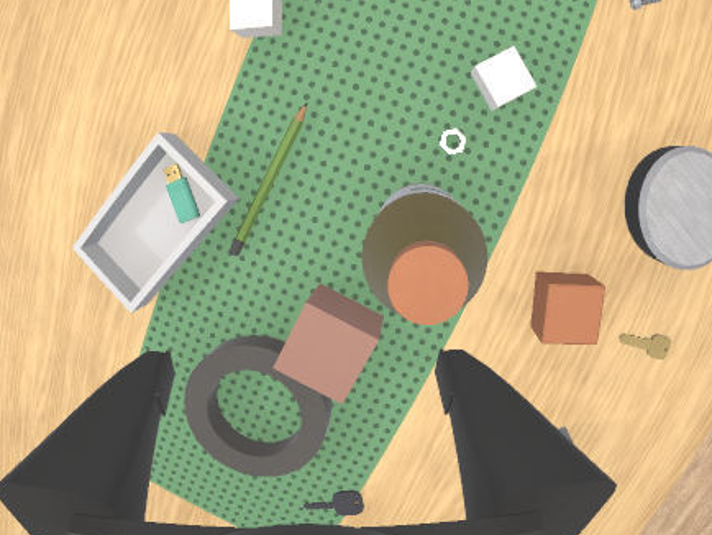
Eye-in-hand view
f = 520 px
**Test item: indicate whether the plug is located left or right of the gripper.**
left

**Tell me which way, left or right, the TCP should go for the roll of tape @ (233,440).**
left

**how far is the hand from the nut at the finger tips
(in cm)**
23.8 centimetres

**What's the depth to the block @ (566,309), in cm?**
30.8 centimetres

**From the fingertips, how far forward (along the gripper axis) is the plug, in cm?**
23.1 centimetres

